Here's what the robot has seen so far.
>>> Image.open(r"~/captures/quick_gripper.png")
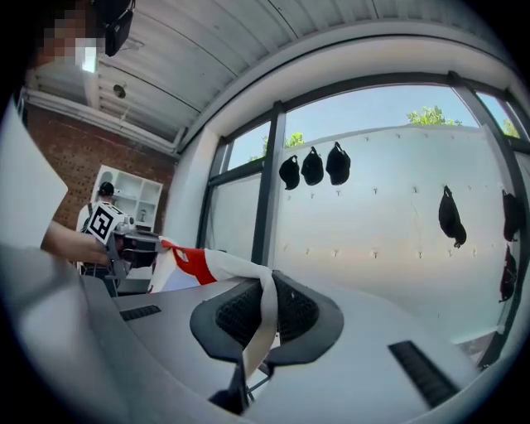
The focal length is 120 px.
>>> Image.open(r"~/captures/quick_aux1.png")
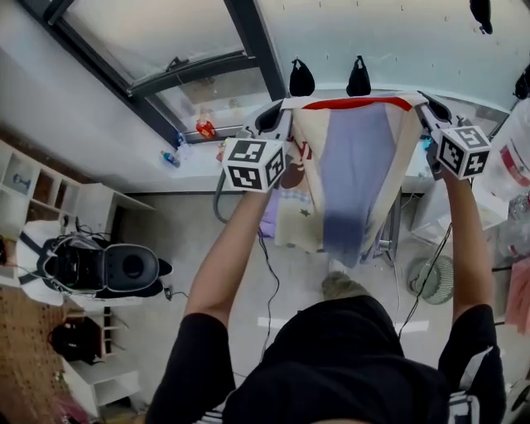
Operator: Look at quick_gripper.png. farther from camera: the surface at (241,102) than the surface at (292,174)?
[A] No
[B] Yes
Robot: B
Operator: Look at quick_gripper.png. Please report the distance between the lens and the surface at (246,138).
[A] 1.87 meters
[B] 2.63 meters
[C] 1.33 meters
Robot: C
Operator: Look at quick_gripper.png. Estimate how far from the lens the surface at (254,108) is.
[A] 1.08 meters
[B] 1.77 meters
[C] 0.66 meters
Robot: A
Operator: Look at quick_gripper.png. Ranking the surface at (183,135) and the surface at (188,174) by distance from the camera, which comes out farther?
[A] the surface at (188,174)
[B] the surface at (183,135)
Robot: B
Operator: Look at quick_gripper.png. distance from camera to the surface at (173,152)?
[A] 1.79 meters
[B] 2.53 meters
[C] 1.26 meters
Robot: A
